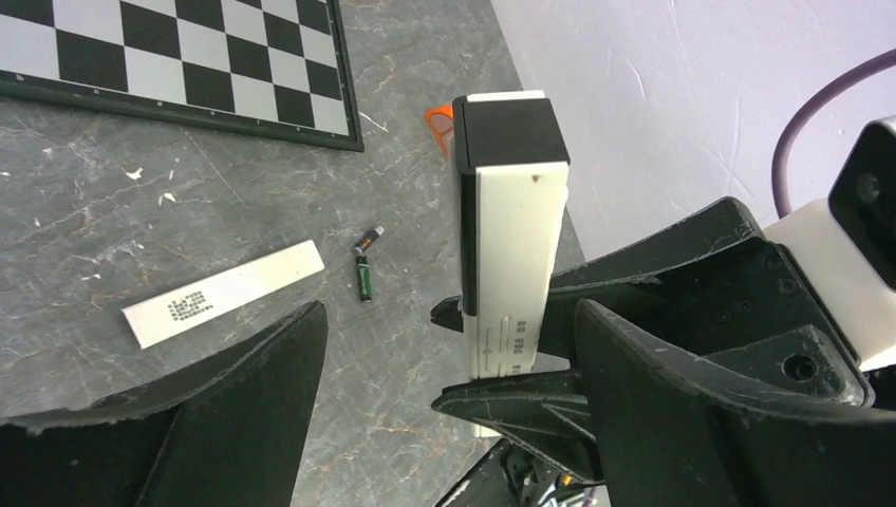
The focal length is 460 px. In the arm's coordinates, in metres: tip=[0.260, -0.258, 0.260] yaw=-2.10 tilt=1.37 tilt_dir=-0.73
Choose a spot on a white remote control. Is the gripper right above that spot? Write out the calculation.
White remote control: pixel (512, 233)
Where the gripper would land: (449, 311)
Offset right in the image ≈ -0.027 m (as if seen from straight overhead; perspective puts the point's pixel right of the landing spot)
Offset up in the image ≈ 0.003 m
Image right, in the arm's axes = (cos(yaw), sin(yaw)) = (cos(-2.10), sin(-2.10)) = (-0.505, -0.863)
Image up, in the arm's axes = (-sin(yaw), cos(yaw)) = (0.863, -0.505)
Move = offset right × image right + offset up × image up = -0.027 × (-0.505, -0.863) + 0.003 × (0.863, -0.505) = (0.016, 0.022) m
Target = tip + move = (0.260, -0.258) + (0.016, 0.022) = (0.276, -0.236) m
Length of the move = √(0.016² + 0.022²) = 0.027 m
Lined up (within 0.02 m)? 0.027 ≥ 0.02, so no
